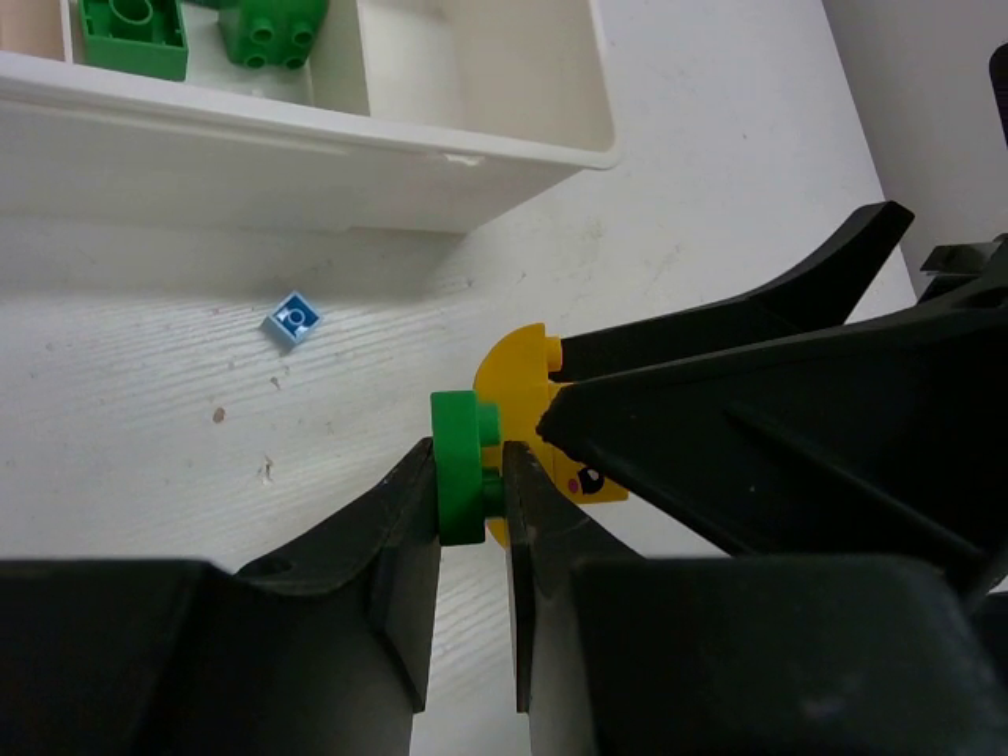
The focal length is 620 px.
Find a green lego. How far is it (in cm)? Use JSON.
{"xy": [131, 35], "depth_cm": 21.4}
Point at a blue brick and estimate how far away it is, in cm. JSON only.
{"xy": [292, 322], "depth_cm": 24.0}
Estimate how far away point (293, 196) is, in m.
0.22
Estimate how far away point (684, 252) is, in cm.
38.5
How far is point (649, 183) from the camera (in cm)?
37.9
